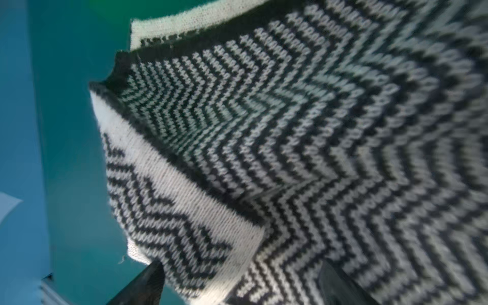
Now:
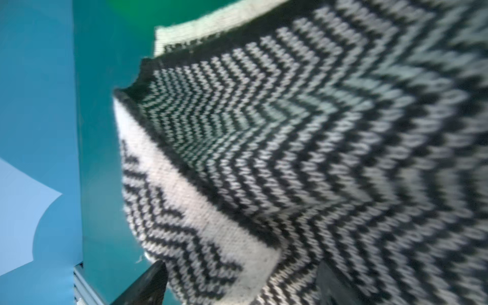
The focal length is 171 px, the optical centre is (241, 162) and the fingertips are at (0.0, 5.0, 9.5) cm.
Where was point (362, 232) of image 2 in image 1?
[332, 206]
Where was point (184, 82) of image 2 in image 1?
[164, 77]
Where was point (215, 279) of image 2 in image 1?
[206, 260]
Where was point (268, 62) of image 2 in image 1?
[247, 59]
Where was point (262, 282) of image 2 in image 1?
[249, 259]
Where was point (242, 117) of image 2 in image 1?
[225, 109]
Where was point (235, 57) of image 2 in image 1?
[216, 53]
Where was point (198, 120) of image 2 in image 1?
[180, 113]
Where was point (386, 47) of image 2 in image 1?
[344, 49]
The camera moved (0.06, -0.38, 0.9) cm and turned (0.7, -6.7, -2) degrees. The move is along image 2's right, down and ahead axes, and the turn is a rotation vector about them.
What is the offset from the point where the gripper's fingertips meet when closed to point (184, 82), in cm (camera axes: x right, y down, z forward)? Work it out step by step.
Same point in image 1: (164, 77)
Lens distortion: small
Corrected for the turn = (164, 77) rotated by (-0.7, 6.7, 2) degrees = (190, 81)
Disparity in x = 190 − 184 = 6 px, too small to triangulate
Depth ≈ 14.8 cm
Right of the camera ≈ -4.9 cm
Down from the camera ≈ -6.5 cm
Offset = (right, down, depth) − fingertips = (-4.9, -6.5, 14.8) − (0.0, 5.0, 9.5) = (-4.9, -11.5, 5.3) cm
Between the fingers? no
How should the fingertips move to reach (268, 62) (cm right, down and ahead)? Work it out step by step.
Same point in image 1: (247, 59)
Lens distortion: small
Corrected for the turn = (247, 59) rotated by (-0.7, 6.7, 2) degrees = (271, 61)
Disparity in x = 271 − 268 = 3 px, too small to triangulate
Depth ≈ 11.1 cm
Right of the camera ≈ 1.8 cm
Down from the camera ≈ -6.1 cm
Offset = (right, down, depth) − fingertips = (1.8, -6.1, 11.1) − (0.0, 5.0, 9.5) = (1.8, -11.1, 1.6) cm
Between the fingers? no
